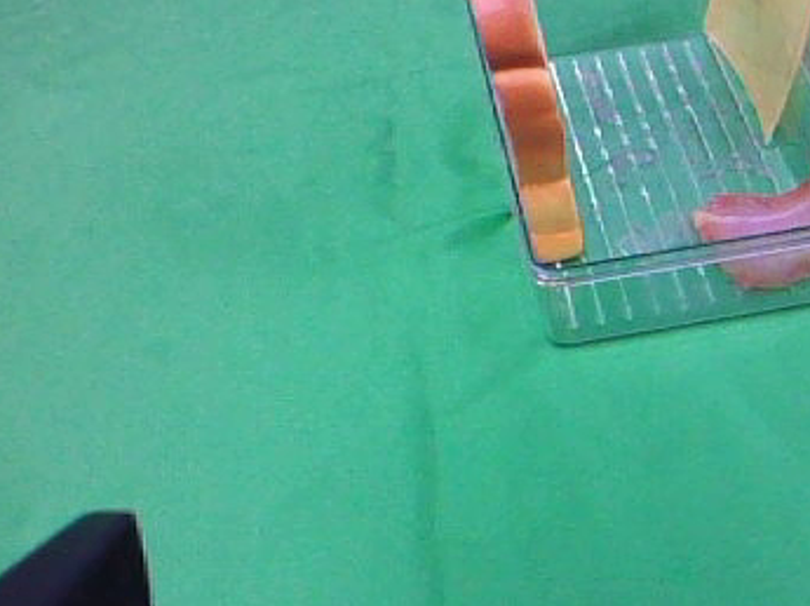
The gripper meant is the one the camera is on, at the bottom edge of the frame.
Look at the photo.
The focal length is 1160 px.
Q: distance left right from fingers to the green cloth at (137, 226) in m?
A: Roughly 0.151 meters left for the green cloth at (137, 226).
